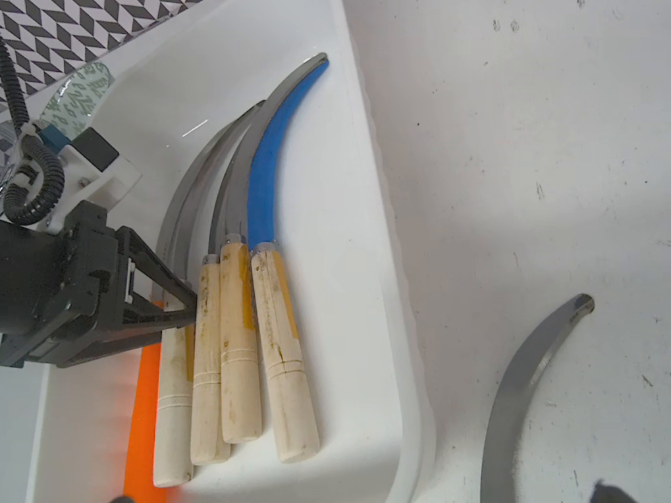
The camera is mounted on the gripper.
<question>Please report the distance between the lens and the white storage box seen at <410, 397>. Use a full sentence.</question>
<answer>In this image, the depth of the white storage box seen at <410, 397> is roughly 6.6 inches.</answer>
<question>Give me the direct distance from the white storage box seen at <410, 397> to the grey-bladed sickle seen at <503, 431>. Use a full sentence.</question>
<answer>A string stretched from the white storage box seen at <410, 397> to the grey-bladed sickle seen at <503, 431> would measure 2.8 inches.</answer>
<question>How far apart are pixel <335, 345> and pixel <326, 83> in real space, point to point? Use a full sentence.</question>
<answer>The vector from pixel <335, 345> to pixel <326, 83> has a length of 7.8 inches.</answer>
